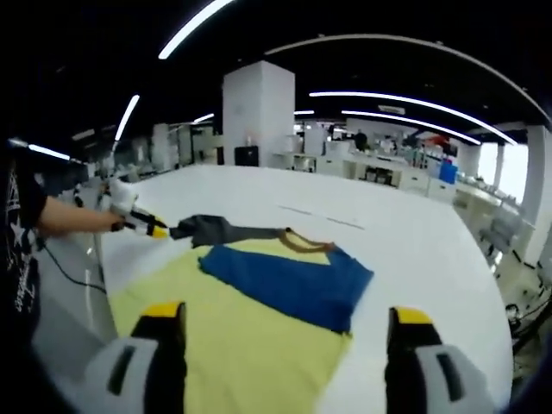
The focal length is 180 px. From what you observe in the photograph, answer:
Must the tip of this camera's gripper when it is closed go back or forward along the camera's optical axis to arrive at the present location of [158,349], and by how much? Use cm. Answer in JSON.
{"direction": "back", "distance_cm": 7.7}

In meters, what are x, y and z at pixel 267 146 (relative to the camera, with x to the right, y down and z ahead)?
(-0.269, -1.259, 2.776)

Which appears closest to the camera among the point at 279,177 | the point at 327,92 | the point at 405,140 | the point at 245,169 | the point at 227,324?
the point at 227,324

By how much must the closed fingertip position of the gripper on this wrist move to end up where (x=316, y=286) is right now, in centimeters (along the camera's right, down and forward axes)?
(4.2, 4.8, 15.3)

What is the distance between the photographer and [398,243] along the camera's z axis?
0.405 meters

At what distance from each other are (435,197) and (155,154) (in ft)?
21.442

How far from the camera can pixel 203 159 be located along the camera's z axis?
17.598ft

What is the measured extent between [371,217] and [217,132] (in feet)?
11.053

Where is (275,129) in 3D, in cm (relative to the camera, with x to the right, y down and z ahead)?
(-14.9, -159.3, 280.7)

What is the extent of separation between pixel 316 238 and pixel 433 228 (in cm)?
43.7

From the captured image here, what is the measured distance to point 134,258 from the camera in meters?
0.328

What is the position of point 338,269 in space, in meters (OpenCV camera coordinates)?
(0.100, 0.086, 0.320)

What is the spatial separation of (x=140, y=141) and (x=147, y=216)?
567.6 cm

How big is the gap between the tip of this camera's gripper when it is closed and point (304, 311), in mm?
132

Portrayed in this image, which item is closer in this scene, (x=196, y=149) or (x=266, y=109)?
(x=266, y=109)

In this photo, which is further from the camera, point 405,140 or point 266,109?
point 405,140

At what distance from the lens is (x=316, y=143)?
235.0cm

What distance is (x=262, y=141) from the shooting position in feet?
8.726

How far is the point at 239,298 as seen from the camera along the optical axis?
0.858 feet

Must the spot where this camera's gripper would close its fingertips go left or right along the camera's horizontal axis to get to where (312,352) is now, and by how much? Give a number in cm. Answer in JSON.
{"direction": "right", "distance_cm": 2.3}

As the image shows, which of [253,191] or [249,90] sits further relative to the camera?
[249,90]

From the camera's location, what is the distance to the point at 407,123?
466.8 centimetres

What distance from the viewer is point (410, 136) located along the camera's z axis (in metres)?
4.283

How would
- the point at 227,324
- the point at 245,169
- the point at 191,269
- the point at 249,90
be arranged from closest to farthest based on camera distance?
the point at 227,324 < the point at 191,269 < the point at 245,169 < the point at 249,90

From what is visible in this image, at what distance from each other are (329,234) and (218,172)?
1.133m

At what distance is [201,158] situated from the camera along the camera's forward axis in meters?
5.342

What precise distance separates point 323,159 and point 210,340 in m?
2.467
